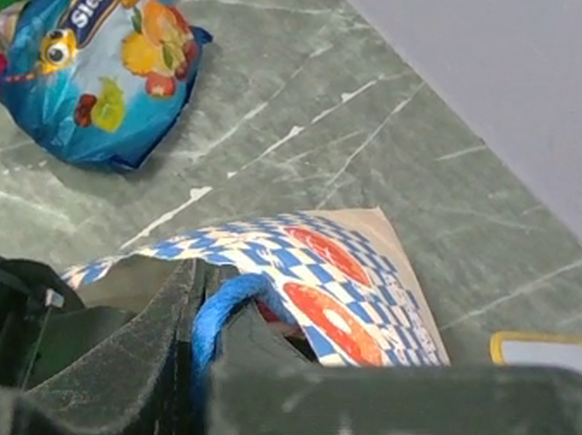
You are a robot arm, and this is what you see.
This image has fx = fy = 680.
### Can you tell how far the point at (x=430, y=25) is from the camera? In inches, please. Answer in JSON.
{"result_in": 27}

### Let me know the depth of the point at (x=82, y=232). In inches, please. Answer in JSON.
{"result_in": 22}

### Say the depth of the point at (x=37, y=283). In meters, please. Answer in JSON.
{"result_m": 0.29}

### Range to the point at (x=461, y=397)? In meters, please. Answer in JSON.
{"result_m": 0.04}

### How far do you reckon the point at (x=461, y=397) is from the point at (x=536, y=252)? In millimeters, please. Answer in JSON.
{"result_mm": 673}

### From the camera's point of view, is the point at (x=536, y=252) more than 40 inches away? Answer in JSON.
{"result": false}

